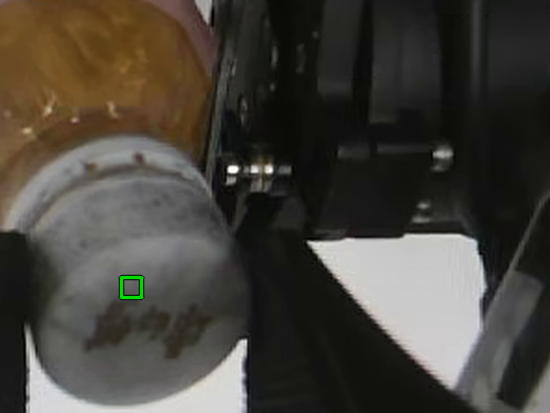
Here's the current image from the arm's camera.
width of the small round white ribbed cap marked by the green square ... 2.6 centimeters
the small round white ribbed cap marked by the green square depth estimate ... 10.7 centimeters
